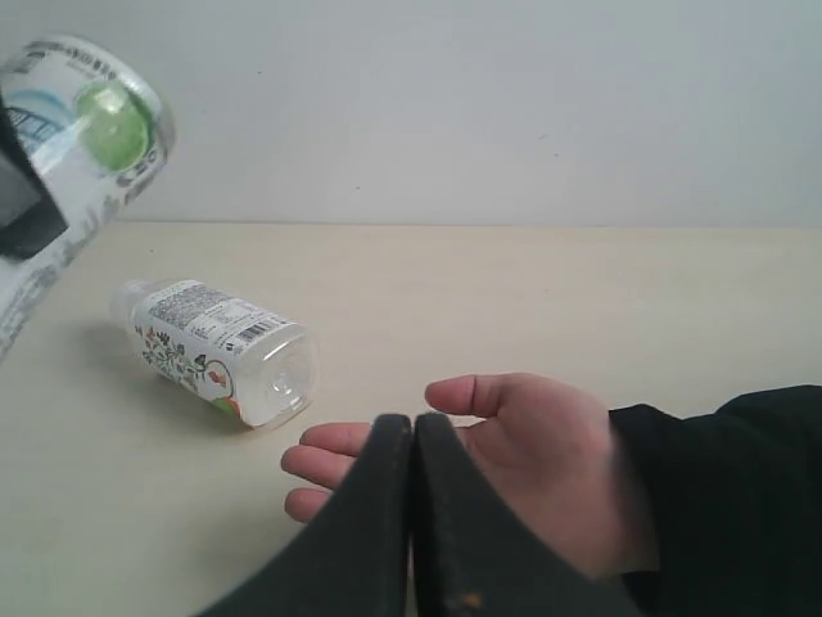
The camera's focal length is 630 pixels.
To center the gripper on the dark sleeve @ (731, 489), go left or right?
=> right
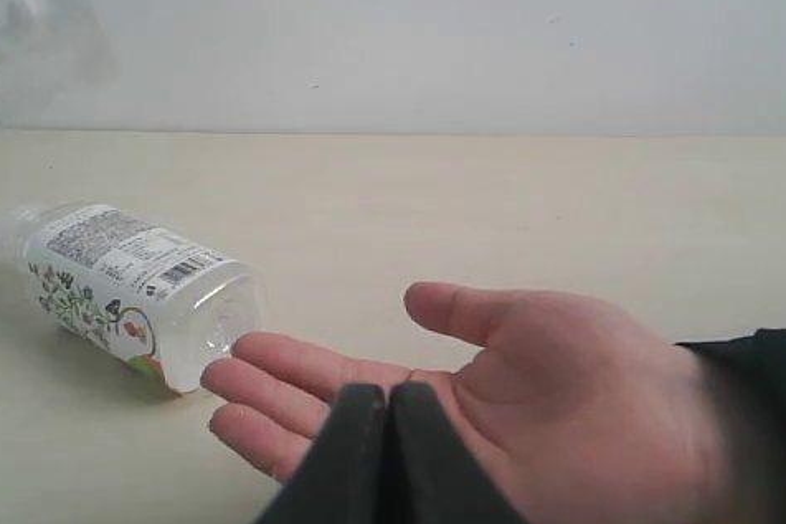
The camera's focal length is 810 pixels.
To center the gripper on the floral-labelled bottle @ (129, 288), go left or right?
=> left
